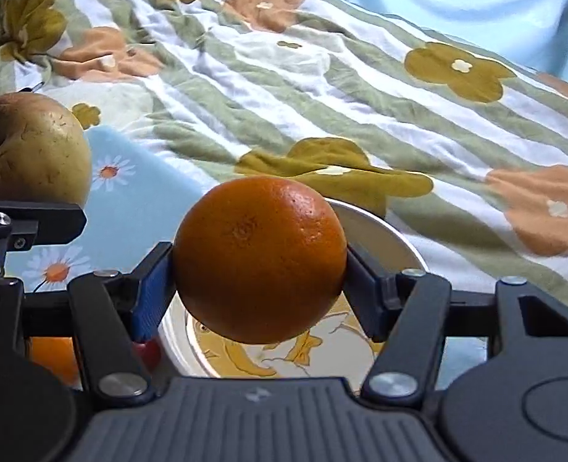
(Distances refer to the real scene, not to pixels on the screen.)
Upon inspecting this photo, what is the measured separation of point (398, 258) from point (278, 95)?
64.1 centimetres

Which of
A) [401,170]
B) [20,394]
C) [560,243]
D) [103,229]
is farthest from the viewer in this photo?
[401,170]

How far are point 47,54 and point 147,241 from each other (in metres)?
0.82

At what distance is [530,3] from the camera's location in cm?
119.1

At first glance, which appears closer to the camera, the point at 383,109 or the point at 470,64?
the point at 383,109

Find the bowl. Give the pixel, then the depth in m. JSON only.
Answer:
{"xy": [393, 245], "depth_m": 0.363}

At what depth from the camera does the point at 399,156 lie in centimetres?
79.3

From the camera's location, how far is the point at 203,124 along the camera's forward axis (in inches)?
32.51

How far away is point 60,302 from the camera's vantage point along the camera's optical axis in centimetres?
9.1

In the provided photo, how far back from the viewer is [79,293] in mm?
89

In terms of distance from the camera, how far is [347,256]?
0.427 ft

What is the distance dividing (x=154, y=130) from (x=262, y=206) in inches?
28.38

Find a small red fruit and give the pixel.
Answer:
(146, 353)

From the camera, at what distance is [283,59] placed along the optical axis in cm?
100.3

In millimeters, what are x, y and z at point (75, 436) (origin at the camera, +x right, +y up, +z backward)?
(-25, -27, -50)

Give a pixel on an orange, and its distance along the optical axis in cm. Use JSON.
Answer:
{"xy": [260, 257], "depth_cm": 12.0}

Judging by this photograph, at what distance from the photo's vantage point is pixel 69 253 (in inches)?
14.34

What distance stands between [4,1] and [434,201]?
3.954ft

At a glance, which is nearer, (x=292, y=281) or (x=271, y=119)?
(x=292, y=281)

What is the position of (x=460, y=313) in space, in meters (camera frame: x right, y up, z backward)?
(0.038, -0.019, -0.093)
